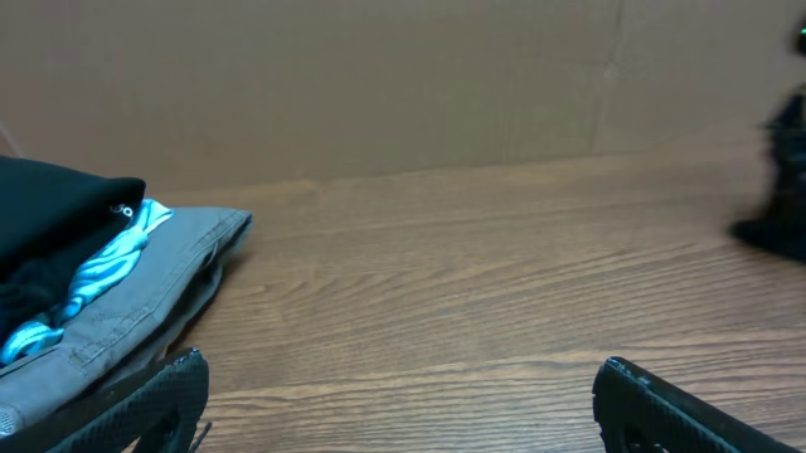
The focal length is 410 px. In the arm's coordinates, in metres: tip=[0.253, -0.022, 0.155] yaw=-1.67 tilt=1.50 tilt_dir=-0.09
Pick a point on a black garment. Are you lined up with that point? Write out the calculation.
Black garment: pixel (59, 224)
Spot straight below the gripper: below the picture
Offset right in the picture ≈ -0.245 m
Offset up in the picture ≈ 0.180 m
Picture right, in the arm's axes = (cos(yaw), sin(yaw)) = (cos(-1.67), sin(-1.67)) = (-0.099, -0.995)
Picture up, in the arm's axes = (-sin(yaw), cos(yaw)) = (0.995, -0.099)
Move = offset right × picture right + offset up × picture up = -0.245 × (-0.099, -0.995) + 0.180 × (0.995, -0.099) = (0.203, 0.226) m
Target = tip + move = (0.253, -0.022) + (0.203, 0.226) = (0.456, 0.204) m
Length of the move = √(0.203² + 0.226²) = 0.304 m
Lined up (within 0.02 m)? 0.304 ≥ 0.02, so no
